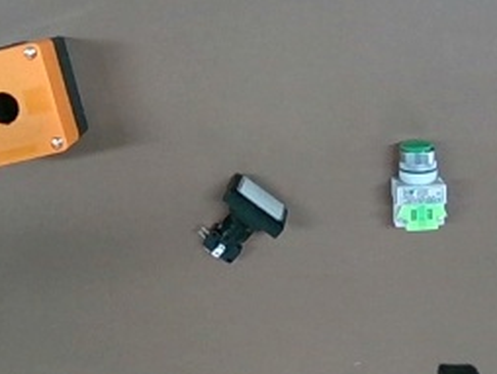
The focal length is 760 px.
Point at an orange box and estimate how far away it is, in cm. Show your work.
Pixel: (14, 100)
Edges: (0, 50), (28, 160)
Size in pixels = sqrt((28 - 0)**2 + (160 - 50)**2) = 114 px
Real size ~ 7.7 cm
Distance = focal length * real size / size in pixels = 760 * 7.7 / 114 = 51.3 cm
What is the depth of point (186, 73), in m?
0.575
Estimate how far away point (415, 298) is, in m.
0.605
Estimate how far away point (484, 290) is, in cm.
60.3
